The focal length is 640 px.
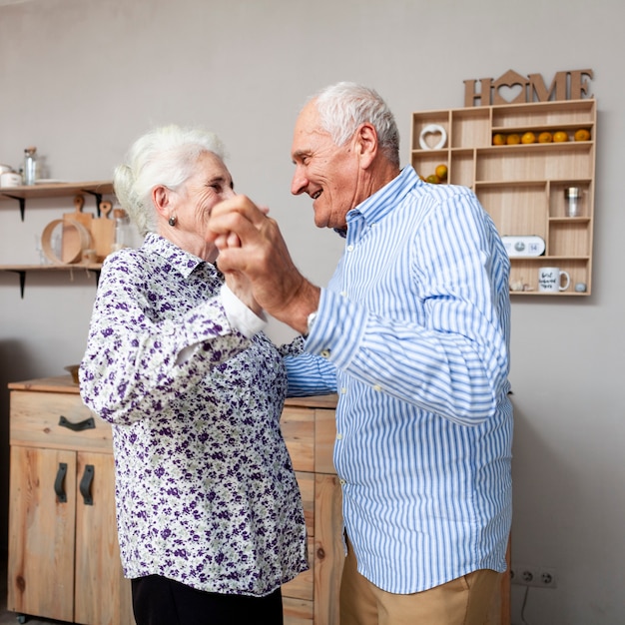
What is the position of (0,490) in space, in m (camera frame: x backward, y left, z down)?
(-3.66, 1.78, 1.02)

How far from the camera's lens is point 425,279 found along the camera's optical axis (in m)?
1.06

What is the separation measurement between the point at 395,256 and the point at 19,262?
9.88 ft

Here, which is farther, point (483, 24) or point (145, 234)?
point (483, 24)

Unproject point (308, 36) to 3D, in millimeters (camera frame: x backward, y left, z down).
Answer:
(-3119, 22, -1341)

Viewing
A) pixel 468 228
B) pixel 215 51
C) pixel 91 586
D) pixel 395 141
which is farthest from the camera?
pixel 215 51

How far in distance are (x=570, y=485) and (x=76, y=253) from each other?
2.66 m

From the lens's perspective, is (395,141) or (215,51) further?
(215,51)

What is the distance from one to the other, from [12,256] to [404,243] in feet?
10.1

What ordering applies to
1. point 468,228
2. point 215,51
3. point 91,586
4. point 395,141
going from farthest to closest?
point 215,51, point 91,586, point 395,141, point 468,228

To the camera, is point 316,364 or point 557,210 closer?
point 316,364

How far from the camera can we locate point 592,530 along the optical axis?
110 inches

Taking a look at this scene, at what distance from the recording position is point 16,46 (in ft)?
11.9

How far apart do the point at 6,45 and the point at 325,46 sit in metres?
1.89

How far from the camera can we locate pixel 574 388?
280 cm

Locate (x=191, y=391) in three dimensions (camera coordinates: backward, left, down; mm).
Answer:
(-1229, 232, 152)

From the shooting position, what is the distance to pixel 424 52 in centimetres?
295

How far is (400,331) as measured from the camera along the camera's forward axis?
87 cm

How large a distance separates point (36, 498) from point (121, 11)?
8.23ft

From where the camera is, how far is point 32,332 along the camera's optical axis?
3607mm

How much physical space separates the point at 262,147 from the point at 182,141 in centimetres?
186

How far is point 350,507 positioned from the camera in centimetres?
139

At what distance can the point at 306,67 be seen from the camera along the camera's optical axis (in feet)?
10.2
